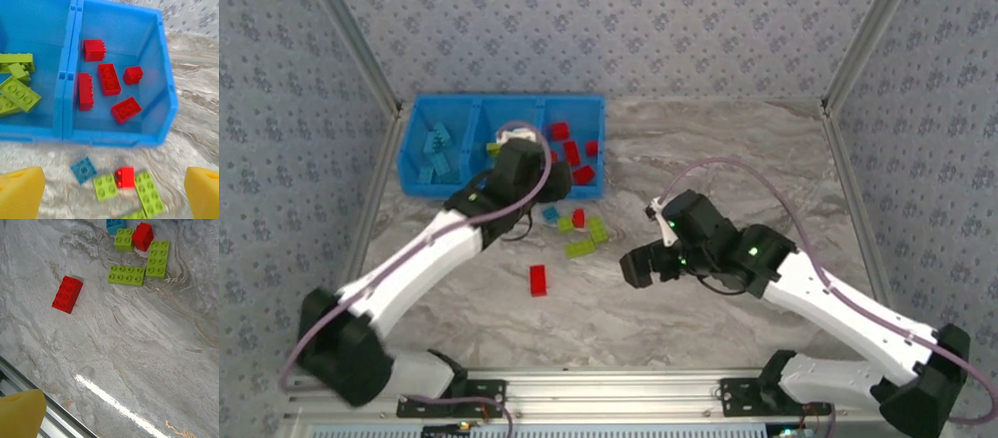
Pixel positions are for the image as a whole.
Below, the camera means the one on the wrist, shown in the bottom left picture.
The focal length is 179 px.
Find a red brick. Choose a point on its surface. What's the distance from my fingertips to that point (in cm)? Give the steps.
Where the fingertips would meet: pixel (132, 396), depth ≈ 9.3 cm
Red brick: pixel (67, 294), depth ≈ 32.1 cm
Ahead = object depth - fingertip depth = 32.1 - 9.3 = 22.8 cm
Right of the fingertips ≈ -11.5 cm
Down from the fingertips ≈ -9.7 cm
Straight-line distance = √(ahead² + right² + down²) = √(22.8² + (-11.5)² + (-9.7)²) = 27.3 cm
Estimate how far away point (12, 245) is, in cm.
41.0
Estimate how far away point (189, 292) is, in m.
0.284
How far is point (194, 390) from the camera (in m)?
0.258
